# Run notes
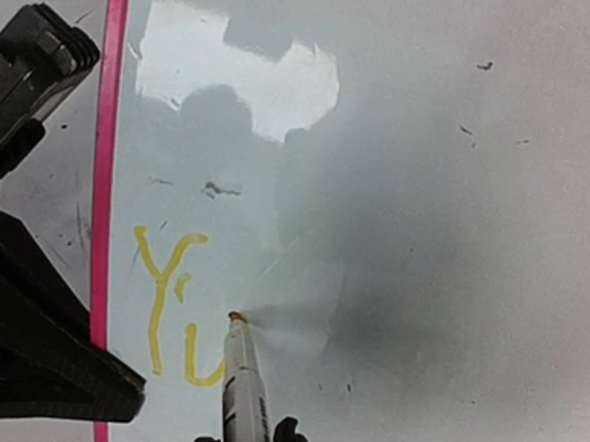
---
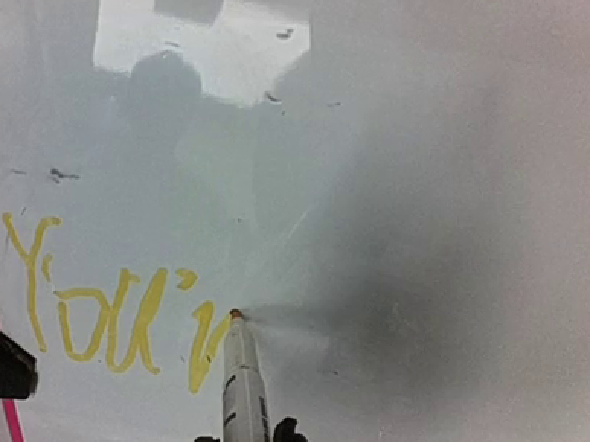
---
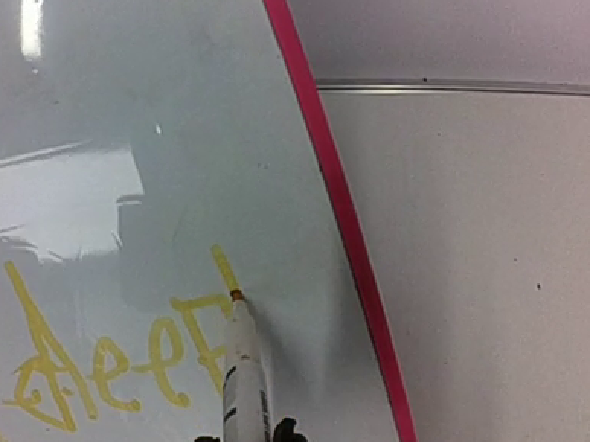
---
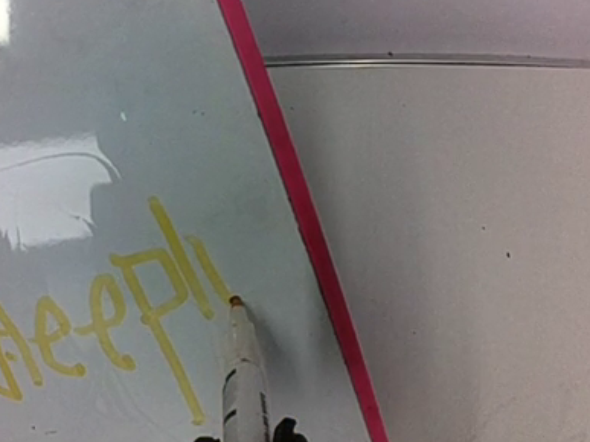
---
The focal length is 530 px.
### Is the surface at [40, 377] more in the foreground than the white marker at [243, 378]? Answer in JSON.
{"result": false}

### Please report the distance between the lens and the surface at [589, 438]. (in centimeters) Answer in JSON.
{"result_cm": 23.9}

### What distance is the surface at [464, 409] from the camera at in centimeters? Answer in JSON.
{"result_cm": 25.9}

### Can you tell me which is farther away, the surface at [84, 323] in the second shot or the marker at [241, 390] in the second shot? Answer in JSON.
{"result": "surface at [84, 323] in the second shot"}

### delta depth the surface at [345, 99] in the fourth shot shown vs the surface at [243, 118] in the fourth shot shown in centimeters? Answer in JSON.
{"result_cm": 26.3}

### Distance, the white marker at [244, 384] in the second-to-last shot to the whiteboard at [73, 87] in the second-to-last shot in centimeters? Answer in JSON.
{"result_cm": 8.7}

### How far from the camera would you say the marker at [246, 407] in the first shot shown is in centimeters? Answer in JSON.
{"result_cm": 11.2}

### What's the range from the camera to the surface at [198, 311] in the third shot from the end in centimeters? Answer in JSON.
{"result_cm": 16.4}

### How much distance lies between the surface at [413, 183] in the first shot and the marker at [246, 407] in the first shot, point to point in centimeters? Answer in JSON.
{"result_cm": 7.3}

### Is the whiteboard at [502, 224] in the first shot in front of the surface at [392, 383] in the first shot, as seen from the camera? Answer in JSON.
{"result": true}

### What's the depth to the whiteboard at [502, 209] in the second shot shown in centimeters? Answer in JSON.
{"result_cm": 14.2}

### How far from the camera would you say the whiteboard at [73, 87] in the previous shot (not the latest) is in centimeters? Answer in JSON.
{"result_cm": 12.7}

